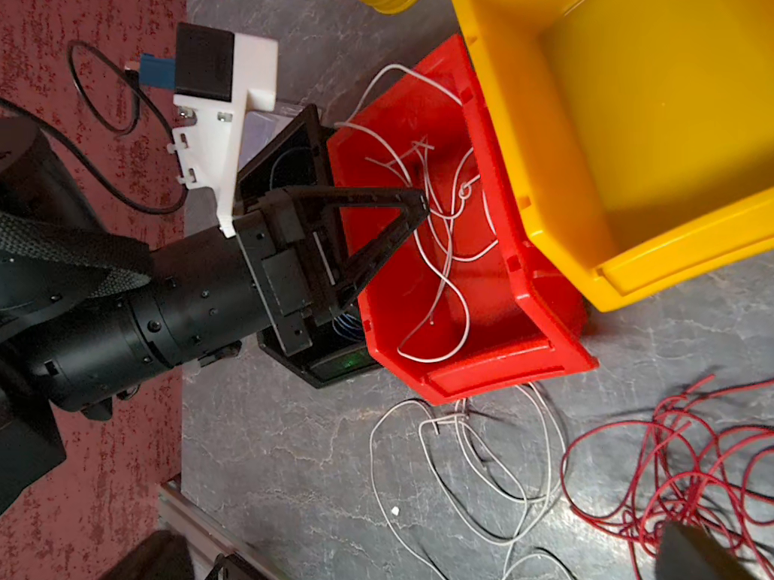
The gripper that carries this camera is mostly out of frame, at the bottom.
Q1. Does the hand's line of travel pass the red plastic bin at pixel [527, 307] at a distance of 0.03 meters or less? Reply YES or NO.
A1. NO.

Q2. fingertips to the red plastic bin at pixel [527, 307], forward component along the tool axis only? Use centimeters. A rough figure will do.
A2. 16 centimeters.

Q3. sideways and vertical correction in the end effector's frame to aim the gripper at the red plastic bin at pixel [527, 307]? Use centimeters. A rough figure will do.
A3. Right 5 centimeters, down 4 centimeters.

